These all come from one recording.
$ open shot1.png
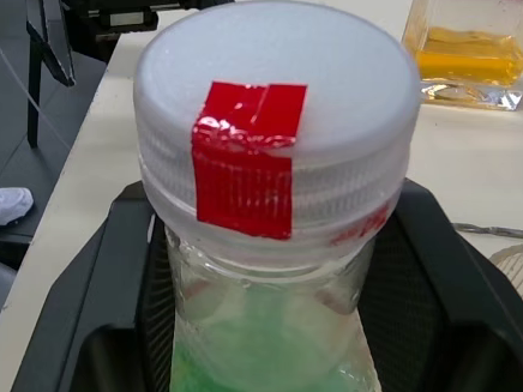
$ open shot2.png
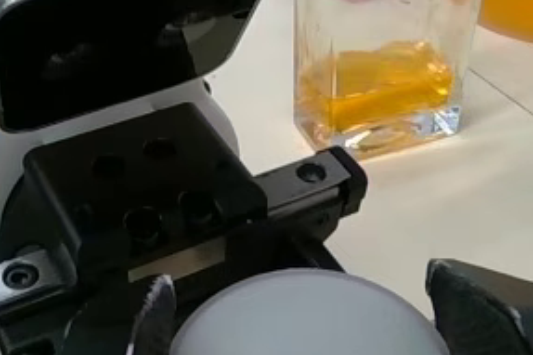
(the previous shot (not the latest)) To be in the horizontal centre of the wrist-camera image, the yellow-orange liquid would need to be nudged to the left.
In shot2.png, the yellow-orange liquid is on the right.
